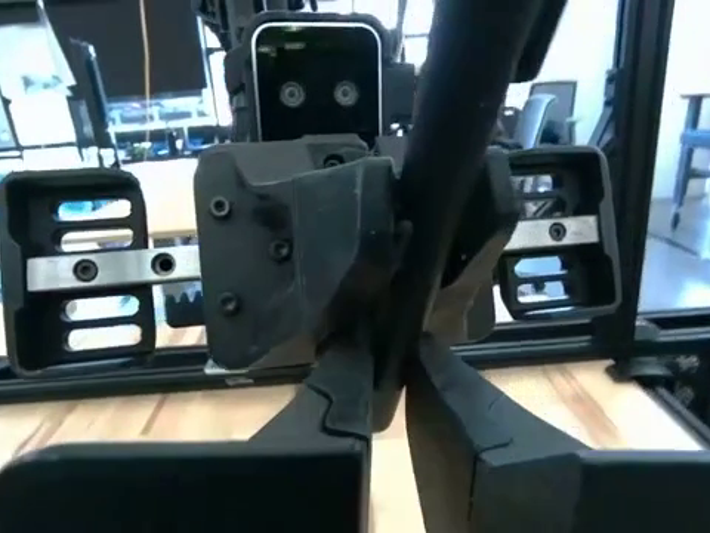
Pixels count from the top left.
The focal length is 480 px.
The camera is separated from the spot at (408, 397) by 9 centimeters.
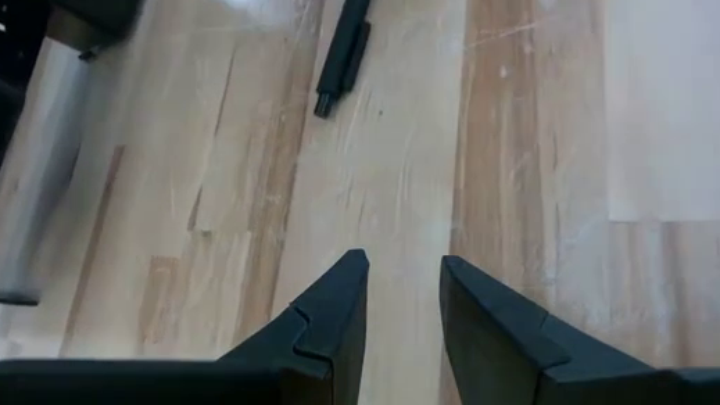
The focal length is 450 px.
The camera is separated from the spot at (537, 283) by 12 centimeters.
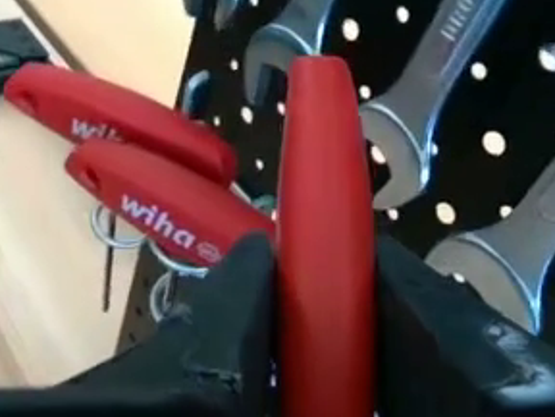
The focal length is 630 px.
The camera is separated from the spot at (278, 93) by 18 centimeters.
